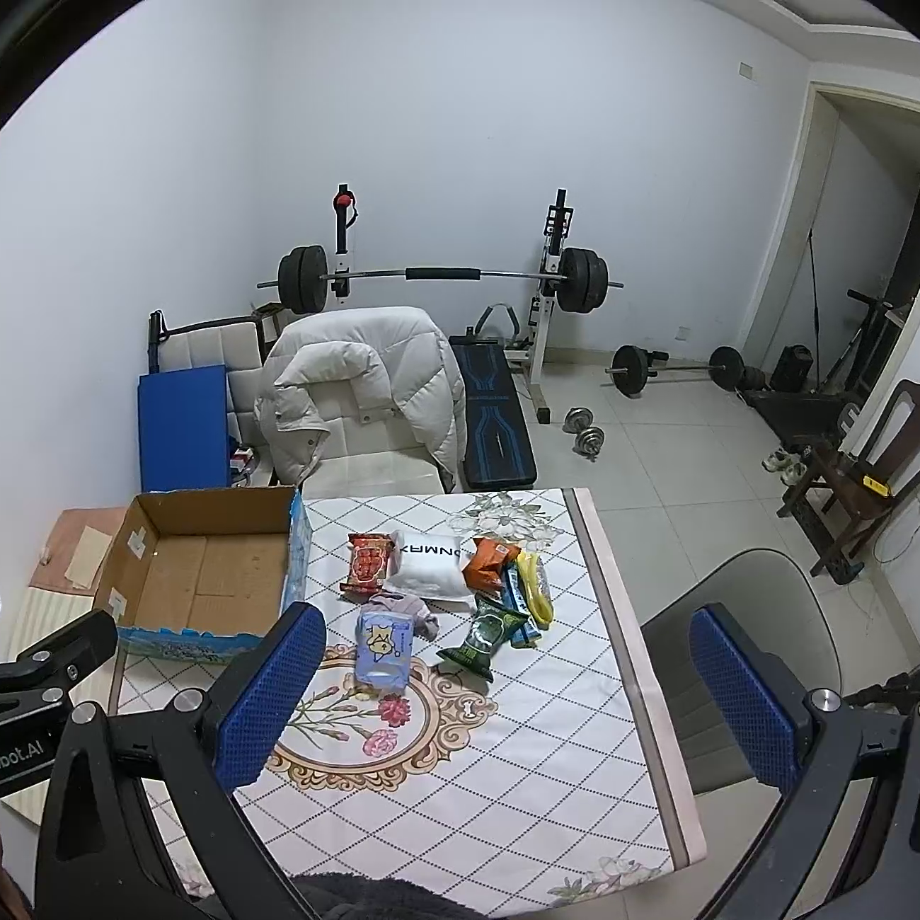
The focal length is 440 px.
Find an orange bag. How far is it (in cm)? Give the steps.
Position in the image: (489, 563)
Edge pixels: (480, 591), (499, 540)
Size in the image = sqrt((499 - 480)^2 + (591 - 540)^2) = 54 px
True size ≈ 8.6 cm
Depth = focal length * true size / size in the image = 440 * 8.6 / 54 = 70.1 cm
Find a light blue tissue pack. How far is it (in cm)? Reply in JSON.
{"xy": [384, 650], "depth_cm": 54.7}
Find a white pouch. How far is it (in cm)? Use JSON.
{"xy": [429, 563], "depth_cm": 63.8}
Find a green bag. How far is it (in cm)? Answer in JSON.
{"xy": [487, 634], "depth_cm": 58.5}
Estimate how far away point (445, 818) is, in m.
0.43
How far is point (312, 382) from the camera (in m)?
1.09
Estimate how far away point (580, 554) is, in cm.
75.8
